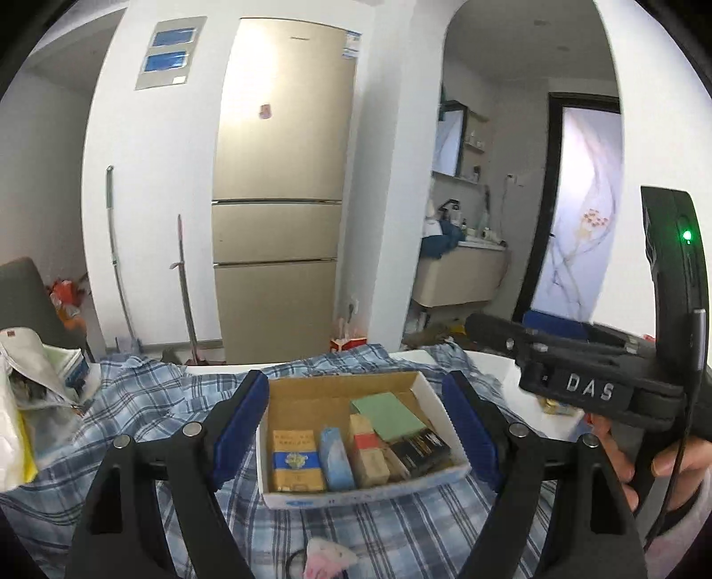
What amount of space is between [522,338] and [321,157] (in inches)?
41.71

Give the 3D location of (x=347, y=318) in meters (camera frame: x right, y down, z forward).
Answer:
(-0.054, 0.115, 1.774)

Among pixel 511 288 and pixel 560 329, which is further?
pixel 511 288

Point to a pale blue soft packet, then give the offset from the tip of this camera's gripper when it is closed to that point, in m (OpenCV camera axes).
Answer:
(336, 459), offset (-0.020, 0.132, 0.122)

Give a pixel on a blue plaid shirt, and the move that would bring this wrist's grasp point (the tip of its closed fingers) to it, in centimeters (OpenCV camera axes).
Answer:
(147, 401), offset (-29.4, 10.8, 15.3)

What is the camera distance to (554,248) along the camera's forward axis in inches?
61.70

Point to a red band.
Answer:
(365,440)

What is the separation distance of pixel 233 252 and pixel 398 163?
2.811ft

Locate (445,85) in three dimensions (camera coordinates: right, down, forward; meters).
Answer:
(0.665, -1.607, 1.494)

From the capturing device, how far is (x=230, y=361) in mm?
1168

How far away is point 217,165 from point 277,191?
0.858 feet

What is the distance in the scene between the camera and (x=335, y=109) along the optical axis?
0.90m

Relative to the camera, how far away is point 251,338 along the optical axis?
1.17 metres

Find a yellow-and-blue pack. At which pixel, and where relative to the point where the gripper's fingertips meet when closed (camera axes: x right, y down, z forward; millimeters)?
(297, 461), offset (-66, 146, 134)

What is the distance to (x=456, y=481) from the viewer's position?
0.892 feet

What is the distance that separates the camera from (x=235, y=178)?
0.88 meters

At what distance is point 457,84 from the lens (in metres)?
1.52

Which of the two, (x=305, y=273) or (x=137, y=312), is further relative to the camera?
(x=137, y=312)

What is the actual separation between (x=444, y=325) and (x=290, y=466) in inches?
87.81

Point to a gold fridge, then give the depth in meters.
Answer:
[281,214], 1.009 meters

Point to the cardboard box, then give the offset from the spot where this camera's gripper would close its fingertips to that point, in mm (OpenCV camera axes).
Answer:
(362, 490), offset (6, 153, 92)

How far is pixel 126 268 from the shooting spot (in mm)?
1179

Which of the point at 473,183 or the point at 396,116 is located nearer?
the point at 396,116
